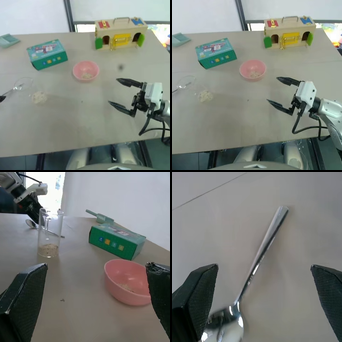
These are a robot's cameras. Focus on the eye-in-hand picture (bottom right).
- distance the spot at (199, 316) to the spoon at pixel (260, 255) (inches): 3
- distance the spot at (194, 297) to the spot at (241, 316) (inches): 3
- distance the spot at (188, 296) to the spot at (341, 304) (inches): 3
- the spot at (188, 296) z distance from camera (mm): 59
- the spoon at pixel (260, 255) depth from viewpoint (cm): 14
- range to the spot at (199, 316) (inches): 3
